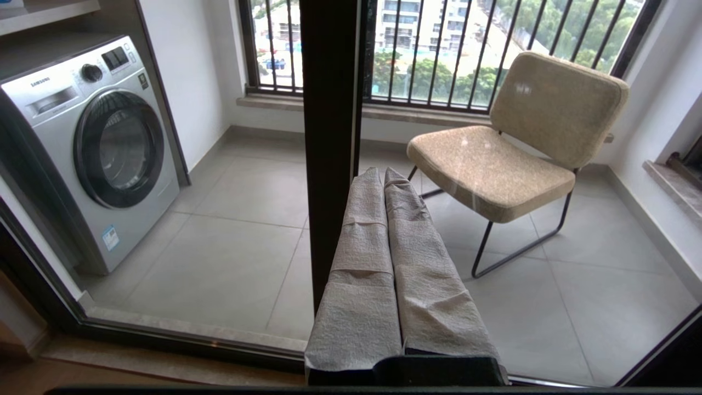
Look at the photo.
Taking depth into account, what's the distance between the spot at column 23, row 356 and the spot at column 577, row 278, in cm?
209.6cm
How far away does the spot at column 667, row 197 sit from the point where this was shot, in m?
1.676m
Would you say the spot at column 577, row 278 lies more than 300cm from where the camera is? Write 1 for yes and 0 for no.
0
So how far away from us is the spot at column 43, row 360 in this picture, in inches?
46.6in
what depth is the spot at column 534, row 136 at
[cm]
163.6cm
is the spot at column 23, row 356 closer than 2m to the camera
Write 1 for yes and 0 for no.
1
